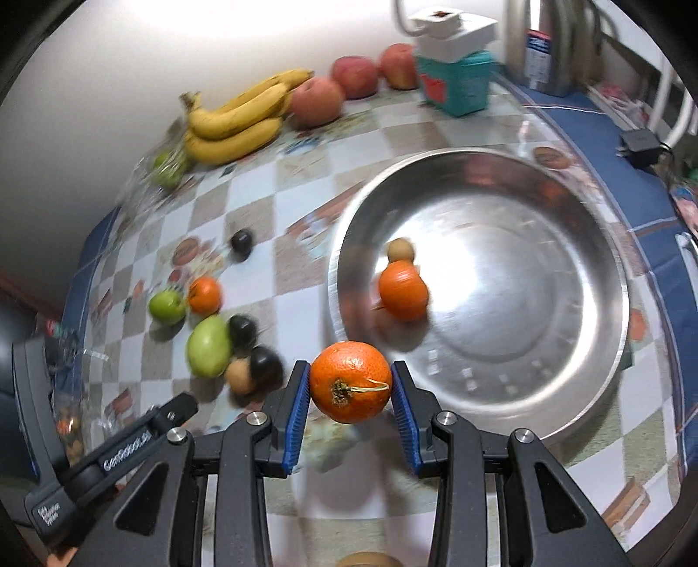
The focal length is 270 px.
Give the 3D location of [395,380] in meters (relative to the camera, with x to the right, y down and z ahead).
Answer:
(0.019, 0.033, 0.104)

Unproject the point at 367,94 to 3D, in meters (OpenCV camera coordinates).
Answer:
(0.030, -0.301, 0.308)

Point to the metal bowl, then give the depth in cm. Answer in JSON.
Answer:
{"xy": [545, 244], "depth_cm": 17.6}

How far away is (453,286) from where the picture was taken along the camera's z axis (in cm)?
18.8

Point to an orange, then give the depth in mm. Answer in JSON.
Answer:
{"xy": [350, 382], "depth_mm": 102}

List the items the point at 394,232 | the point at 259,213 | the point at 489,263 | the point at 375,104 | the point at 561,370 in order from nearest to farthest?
the point at 561,370 → the point at 489,263 → the point at 394,232 → the point at 259,213 → the point at 375,104

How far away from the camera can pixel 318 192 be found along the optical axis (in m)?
0.255

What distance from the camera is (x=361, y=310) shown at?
18.9 cm

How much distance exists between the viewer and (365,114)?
0.953 ft

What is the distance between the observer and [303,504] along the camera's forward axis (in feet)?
0.513

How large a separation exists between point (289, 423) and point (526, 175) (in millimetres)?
248

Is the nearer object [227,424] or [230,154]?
[227,424]

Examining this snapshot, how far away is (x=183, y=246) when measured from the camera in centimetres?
29.1

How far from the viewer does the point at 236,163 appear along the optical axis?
0.323 meters

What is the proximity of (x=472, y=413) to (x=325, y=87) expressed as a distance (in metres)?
0.375

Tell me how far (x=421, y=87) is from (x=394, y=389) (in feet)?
1.186

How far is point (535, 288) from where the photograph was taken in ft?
0.554

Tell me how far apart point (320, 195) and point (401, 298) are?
15.1cm

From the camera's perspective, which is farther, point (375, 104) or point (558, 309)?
point (375, 104)
